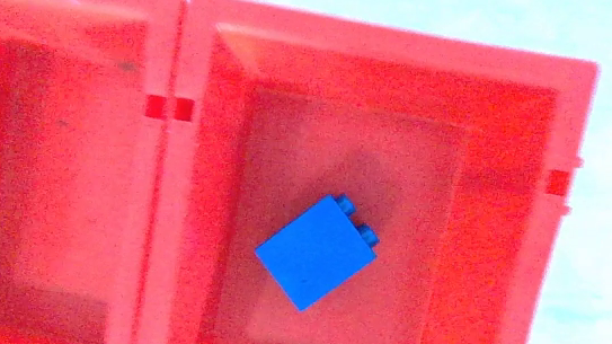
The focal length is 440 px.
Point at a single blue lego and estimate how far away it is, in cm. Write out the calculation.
Pixel: (317, 252)
Endpoints: (276, 282), (353, 224)
Apparent size = √((353 − 276)² + (282 − 224)²) = 96 px
Physical size ≈ 3.9 cm
Depth = focal length × physical size ÷ apparent size = 440 × 3.9 ÷ 96 = 17.9 cm
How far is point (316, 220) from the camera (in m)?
0.18
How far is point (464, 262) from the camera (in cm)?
17.4
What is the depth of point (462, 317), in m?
0.17
